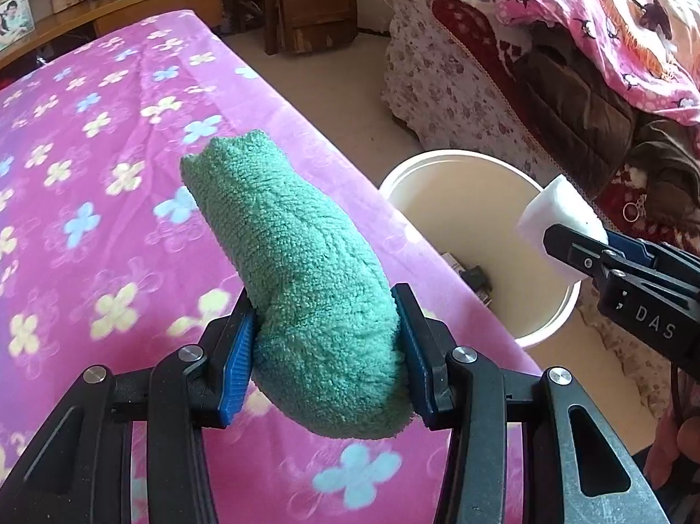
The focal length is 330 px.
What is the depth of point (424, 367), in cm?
7.4
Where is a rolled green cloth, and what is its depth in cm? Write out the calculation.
Position in the image: (299, 259)
Endpoints: (252, 305), (379, 260)
Span in the image = √((379 − 252)² + (305 − 260)²) = 135 px
Real span ≈ 4.2 cm
Distance = focal length × real span / span in the image = 330 × 4.2 / 135 = 10.3 cm
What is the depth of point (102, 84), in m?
0.36
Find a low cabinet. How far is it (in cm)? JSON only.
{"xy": [115, 11], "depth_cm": 90.9}
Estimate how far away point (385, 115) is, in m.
1.07
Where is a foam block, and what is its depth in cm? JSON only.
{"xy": [556, 211], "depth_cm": 15.5}
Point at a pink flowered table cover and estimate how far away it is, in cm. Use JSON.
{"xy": [61, 292], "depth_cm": 18.0}
